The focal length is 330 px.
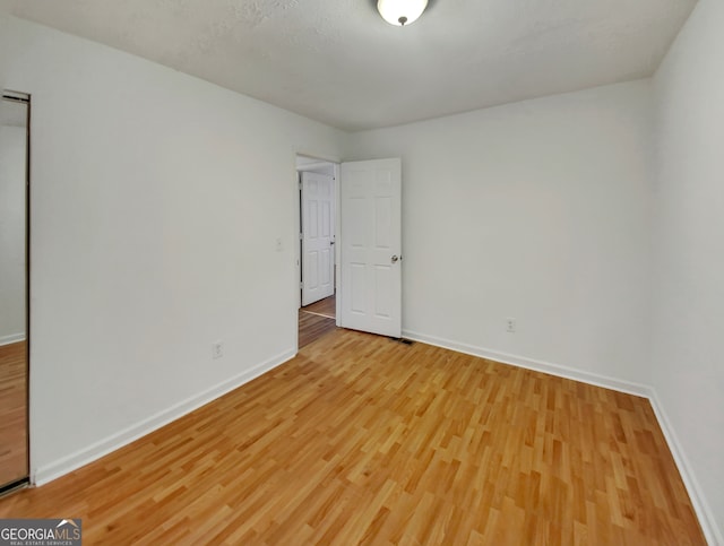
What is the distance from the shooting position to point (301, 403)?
249 centimetres

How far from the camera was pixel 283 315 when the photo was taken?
10.6ft

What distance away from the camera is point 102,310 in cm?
194

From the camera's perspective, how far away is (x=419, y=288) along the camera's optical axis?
12.2 feet

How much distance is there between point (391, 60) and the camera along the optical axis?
83.3 inches

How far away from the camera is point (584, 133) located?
2.66 meters

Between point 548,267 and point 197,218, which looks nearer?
point 197,218

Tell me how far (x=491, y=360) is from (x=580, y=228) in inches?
57.0

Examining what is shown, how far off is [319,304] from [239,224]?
9.46 feet

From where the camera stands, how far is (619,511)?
1544mm

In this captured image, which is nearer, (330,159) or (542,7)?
(542,7)

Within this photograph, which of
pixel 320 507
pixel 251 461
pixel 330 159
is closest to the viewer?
pixel 320 507

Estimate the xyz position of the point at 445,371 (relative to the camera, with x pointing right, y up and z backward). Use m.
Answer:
(0.77, -0.91, -3.01)

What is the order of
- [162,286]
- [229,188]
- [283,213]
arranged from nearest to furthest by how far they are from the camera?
[162,286] → [229,188] → [283,213]

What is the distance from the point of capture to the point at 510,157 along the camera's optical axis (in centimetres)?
302

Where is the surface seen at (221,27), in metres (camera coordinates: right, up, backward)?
(-0.76, 1.33, -1.76)

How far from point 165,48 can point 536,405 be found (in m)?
3.46

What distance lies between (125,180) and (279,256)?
1.39 m

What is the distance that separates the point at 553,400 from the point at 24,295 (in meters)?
3.46

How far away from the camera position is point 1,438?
5.71 feet

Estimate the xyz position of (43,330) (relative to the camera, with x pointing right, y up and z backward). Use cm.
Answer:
(-169, -31, -172)

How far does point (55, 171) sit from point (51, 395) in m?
1.21

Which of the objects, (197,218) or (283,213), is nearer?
(197,218)
